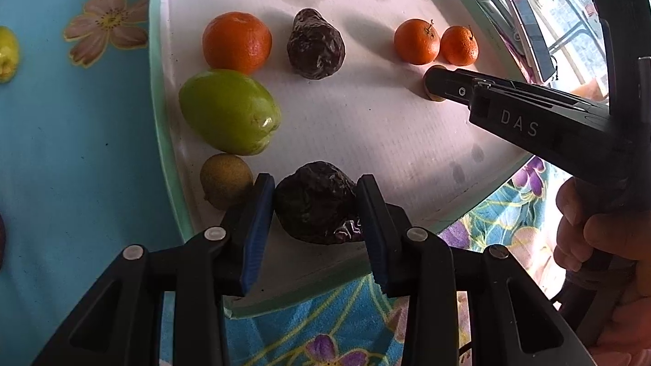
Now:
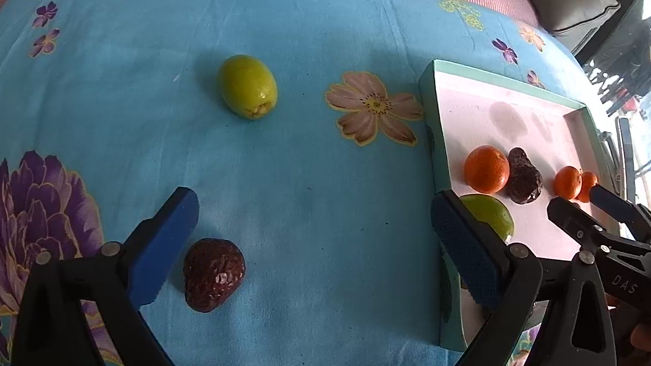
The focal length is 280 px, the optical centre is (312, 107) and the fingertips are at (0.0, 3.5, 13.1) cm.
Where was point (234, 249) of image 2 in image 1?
out of view
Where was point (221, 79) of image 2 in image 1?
out of view
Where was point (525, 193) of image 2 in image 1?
[309, 60]
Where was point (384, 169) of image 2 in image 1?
[108, 83]
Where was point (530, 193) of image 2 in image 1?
[318, 56]
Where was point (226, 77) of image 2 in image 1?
out of view
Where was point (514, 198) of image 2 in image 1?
[298, 71]
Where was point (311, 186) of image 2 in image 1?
[41, 126]
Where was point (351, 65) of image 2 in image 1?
out of view
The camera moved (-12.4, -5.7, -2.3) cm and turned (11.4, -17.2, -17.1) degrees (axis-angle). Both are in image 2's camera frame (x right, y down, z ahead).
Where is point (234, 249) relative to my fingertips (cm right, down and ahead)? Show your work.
Same point in image 1: out of view, so can't triangulate
Depth by eye: about 12.7 cm
Right of the camera: about -4.0 cm
Down from the camera: about 7.3 cm
Offset = (right, down, depth) - fingertips = (-4.0, 7.3, 12.7) - (0.0, 3.5, 13.1) = (-4.0, 3.8, -0.4) cm
Between the fingers? no
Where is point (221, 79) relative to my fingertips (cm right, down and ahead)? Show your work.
Same point in image 1: out of view, so can't triangulate
Depth by eye: about 18.7 cm
Right of the camera: about -6.4 cm
Down from the camera: about -1.9 cm
Offset = (right, down, depth) - fingertips = (-6.4, -1.9, 18.7) - (0.0, 3.5, 13.1) = (-6.4, -5.4, 5.6) cm
Between the fingers? no
